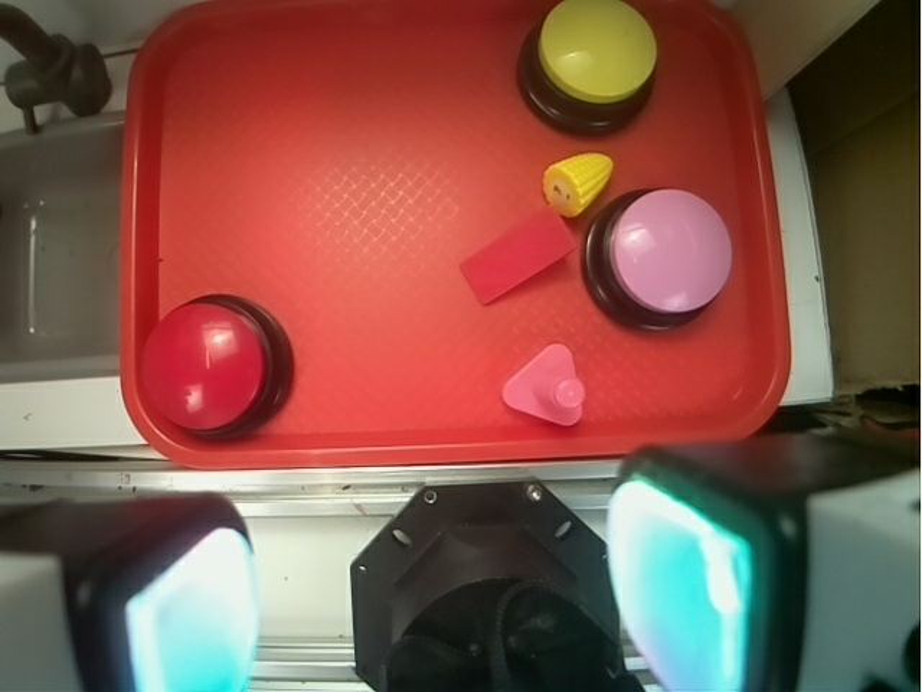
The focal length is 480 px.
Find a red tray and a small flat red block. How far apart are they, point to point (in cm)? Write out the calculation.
Red tray: at (332, 159), depth ≈ 30.6 cm
Small flat red block: at (517, 258), depth ≈ 28.9 cm
Gap in the image plane ≈ 13.6 cm
Depth gap = 30.6 − 28.9 = 1.7 cm
Total distance = √(gap in the image plane² + depth gap²) = √(13.6² + 1.7²) = 13.7 cm
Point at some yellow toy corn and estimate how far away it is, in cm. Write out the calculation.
Pixel: (576, 182)
Opposite edges: (550, 204), (600, 154)
Apparent size = √((600 − 550)² + (204 − 154)²) = 71 px
Actual size ≈ 4.2 cm
Distance from the camera = focal length × actual size ÷ apparent size = 480 × 4.2 ÷ 71 = 28.4 cm
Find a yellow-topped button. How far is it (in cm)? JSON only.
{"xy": [594, 58], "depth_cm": 27.8}
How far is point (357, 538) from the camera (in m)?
0.286
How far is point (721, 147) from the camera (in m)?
0.308
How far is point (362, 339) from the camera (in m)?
0.298
